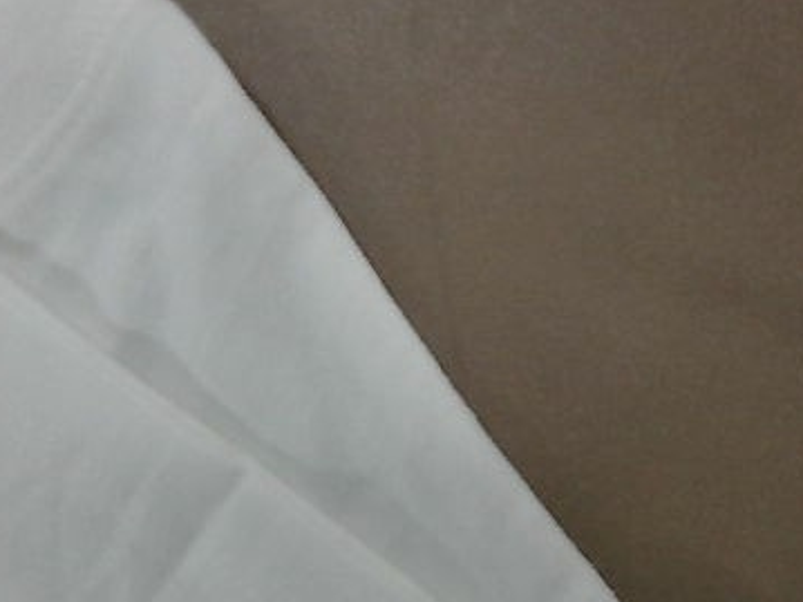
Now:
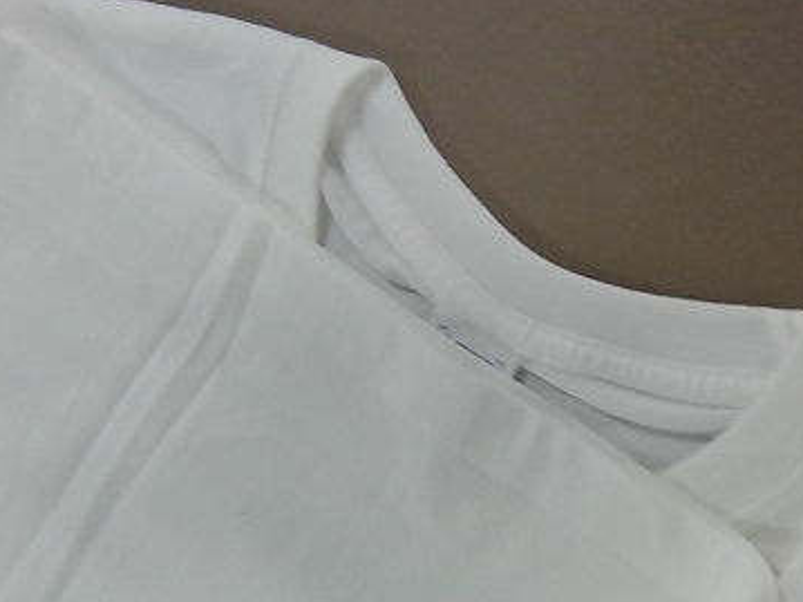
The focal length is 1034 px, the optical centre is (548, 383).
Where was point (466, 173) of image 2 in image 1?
out of view
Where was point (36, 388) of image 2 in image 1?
out of view
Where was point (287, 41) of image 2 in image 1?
out of view
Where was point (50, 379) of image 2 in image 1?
out of view
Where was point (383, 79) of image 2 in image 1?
out of view
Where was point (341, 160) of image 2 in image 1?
out of view
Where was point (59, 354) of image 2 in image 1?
out of view
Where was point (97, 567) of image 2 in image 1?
out of view
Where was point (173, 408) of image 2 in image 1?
out of view
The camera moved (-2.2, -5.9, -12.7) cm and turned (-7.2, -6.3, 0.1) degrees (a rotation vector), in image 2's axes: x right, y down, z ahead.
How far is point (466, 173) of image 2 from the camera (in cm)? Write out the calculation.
Same point in image 1: out of view, so can't triangulate
Depth by eye ≈ 29.9 cm
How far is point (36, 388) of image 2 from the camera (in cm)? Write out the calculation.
Same point in image 1: out of view, so can't triangulate
Depth by eye ≈ 34.0 cm
